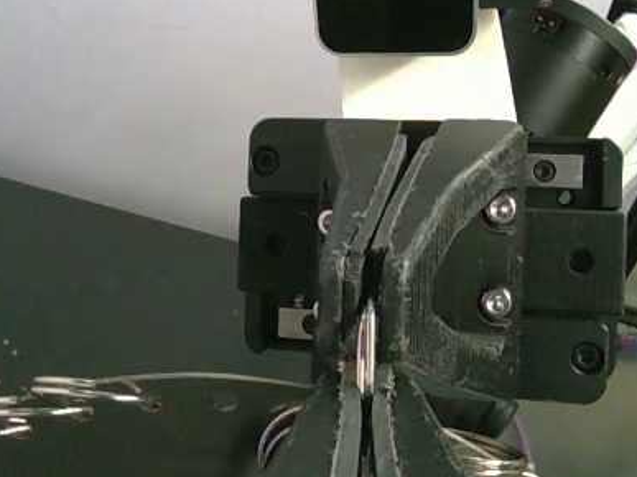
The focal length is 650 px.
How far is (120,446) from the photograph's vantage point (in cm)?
48.2

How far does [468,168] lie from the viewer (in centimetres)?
12.3

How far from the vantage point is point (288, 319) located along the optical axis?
186 millimetres

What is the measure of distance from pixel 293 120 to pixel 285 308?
0.176 ft

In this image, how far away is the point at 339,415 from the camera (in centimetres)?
7.8

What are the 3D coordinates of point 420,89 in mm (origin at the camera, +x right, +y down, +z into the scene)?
(28, -41, 173)

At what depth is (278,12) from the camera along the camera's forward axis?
2.169ft

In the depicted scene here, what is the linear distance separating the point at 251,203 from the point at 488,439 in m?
0.362

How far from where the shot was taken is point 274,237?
178mm

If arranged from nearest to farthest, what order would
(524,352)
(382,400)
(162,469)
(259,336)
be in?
(382,400)
(524,352)
(259,336)
(162,469)

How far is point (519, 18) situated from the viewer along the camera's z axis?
23.1 centimetres

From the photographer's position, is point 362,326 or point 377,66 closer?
point 362,326

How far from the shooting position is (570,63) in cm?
22.9

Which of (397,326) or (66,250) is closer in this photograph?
(397,326)

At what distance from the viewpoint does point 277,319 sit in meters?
0.187

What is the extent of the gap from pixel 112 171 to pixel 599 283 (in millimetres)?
703

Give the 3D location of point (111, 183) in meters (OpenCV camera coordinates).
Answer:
(-0.247, -0.067, 0.789)

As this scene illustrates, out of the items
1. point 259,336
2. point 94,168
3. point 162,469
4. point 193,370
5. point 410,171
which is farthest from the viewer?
point 94,168

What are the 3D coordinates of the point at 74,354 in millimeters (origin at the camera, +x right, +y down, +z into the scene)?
(-200, 94, 557)

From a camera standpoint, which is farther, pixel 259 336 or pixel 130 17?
pixel 130 17

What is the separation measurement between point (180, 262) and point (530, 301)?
56.2cm

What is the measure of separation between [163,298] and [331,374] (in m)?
0.567

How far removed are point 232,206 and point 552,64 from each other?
59.7cm
